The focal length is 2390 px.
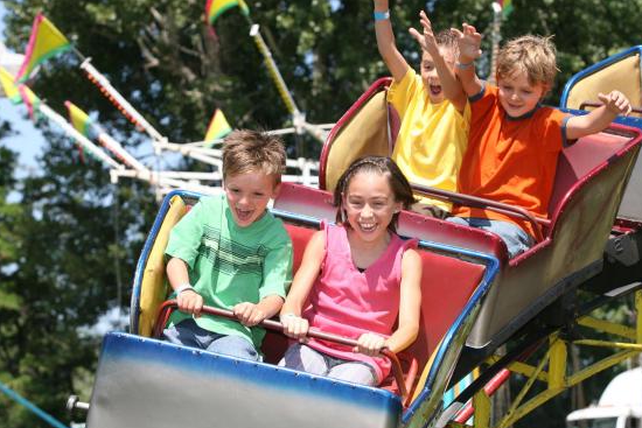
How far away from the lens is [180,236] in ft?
28.1

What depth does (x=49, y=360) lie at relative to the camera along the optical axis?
44.2m

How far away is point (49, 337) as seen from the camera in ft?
152

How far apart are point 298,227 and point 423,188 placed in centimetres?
70

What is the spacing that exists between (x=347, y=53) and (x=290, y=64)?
304 cm

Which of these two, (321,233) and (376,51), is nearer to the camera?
(321,233)

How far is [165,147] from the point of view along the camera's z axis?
22766 millimetres

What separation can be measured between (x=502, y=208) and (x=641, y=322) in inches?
117

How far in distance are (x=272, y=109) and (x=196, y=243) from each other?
29171mm

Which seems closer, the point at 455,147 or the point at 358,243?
the point at 358,243

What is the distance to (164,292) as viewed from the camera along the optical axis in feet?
28.4

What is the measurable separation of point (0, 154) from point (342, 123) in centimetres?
3849

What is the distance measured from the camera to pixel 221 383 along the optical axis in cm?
736

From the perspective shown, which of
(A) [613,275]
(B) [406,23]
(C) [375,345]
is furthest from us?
(B) [406,23]

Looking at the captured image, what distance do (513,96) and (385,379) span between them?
2367mm

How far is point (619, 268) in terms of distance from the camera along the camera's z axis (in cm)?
1200

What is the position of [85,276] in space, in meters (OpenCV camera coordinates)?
(-4.03, 1.08, 40.87)

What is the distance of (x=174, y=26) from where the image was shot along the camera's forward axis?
36768 millimetres

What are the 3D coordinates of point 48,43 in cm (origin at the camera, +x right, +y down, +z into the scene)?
(-251, -157, 2199)

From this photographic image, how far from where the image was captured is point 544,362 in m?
11.5

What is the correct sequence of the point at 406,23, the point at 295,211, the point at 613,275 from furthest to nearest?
the point at 406,23
the point at 613,275
the point at 295,211

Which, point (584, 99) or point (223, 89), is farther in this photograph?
point (223, 89)

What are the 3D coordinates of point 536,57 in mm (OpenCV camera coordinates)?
(880, -639, 9753)
